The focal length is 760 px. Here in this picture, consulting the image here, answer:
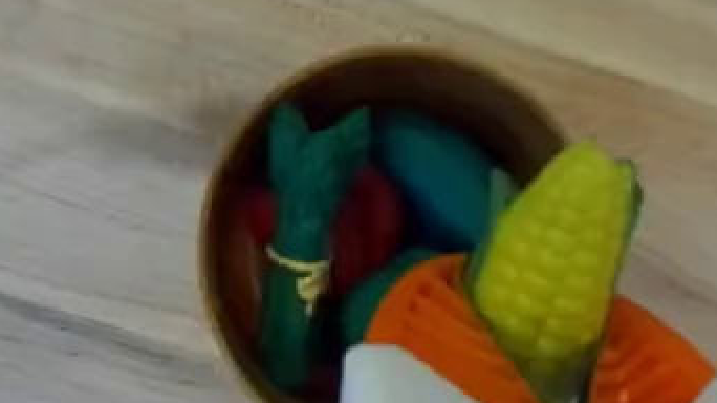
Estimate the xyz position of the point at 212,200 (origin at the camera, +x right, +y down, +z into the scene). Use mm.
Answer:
(-47, 0, 244)

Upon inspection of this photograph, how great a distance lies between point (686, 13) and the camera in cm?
38.2

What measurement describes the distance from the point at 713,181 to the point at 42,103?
31.3cm

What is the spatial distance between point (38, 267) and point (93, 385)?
0.186ft

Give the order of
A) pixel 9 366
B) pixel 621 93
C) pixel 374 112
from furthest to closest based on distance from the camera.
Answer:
pixel 621 93, pixel 9 366, pixel 374 112

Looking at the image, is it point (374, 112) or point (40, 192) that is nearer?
point (374, 112)

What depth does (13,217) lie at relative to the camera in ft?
1.073

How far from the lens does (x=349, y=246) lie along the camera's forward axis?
0.279 m

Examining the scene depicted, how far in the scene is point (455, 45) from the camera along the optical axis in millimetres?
364

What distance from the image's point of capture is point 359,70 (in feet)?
0.867

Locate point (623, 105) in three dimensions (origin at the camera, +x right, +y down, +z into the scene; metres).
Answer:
(0.125, -0.045, 0.373)

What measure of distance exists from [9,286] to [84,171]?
6.0cm

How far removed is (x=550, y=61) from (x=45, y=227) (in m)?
0.243

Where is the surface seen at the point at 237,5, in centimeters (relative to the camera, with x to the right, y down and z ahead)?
(-5.5, -8.8, 35.1)

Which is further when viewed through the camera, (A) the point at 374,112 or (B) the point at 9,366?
(B) the point at 9,366

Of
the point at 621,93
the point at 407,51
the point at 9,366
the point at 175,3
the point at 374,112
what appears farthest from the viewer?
the point at 621,93

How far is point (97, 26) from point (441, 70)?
166mm

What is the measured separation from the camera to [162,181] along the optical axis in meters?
0.338

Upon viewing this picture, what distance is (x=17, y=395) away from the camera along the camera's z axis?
1.050 ft

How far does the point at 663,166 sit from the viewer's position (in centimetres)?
37.2

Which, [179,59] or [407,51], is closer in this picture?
[407,51]

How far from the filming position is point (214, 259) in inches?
10.22

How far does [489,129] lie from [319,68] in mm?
74
